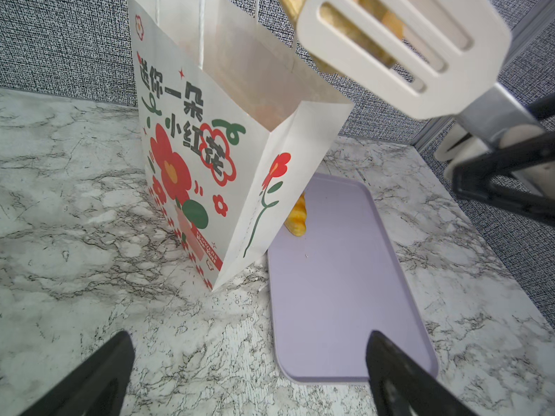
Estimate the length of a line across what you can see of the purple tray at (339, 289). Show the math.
True size ~ 38.4 cm
Edges: (343, 178), (358, 381)
Size in pixels = sqrt((358 - 343)**2 + (381 - 178)**2) = 204 px
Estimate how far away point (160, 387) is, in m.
0.28
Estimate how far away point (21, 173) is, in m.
0.38
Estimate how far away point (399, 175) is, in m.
0.66
